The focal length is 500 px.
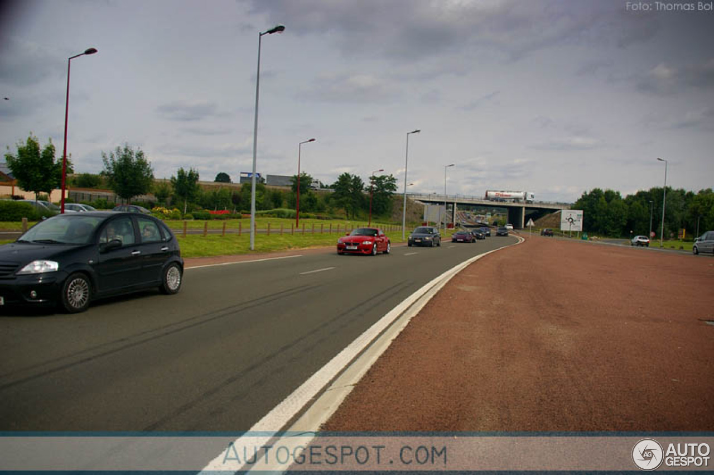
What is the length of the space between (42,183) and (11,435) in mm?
40750

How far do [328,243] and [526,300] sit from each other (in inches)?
1060

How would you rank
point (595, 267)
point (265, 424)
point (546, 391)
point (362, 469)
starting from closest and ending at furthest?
1. point (362, 469)
2. point (265, 424)
3. point (546, 391)
4. point (595, 267)

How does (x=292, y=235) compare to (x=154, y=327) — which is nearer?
(x=154, y=327)

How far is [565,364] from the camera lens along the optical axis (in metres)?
5.76

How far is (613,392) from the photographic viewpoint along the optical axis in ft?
15.8

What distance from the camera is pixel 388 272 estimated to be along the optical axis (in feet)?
55.2

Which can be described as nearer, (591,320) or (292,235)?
(591,320)

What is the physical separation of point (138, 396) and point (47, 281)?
4116mm

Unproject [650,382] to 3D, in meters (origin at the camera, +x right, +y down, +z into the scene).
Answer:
(3.03, 1.49, 5.16)

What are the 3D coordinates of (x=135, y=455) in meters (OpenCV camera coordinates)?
(-1.50, 1.47, 3.39)

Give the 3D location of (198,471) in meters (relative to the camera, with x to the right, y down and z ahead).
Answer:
(-1.02, 1.50, 3.20)

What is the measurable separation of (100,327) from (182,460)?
4510mm

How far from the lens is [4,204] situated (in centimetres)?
3312

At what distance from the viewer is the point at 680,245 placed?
6253 centimetres

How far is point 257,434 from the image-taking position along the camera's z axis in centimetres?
373

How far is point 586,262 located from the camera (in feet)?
81.9

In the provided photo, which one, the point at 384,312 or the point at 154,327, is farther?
the point at 384,312

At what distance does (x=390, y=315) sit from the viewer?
8.71 m

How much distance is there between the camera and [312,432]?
3783mm

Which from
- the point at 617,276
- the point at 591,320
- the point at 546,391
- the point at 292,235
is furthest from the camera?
the point at 292,235

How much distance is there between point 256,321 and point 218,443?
4.40 meters

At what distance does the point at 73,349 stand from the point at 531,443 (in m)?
5.17
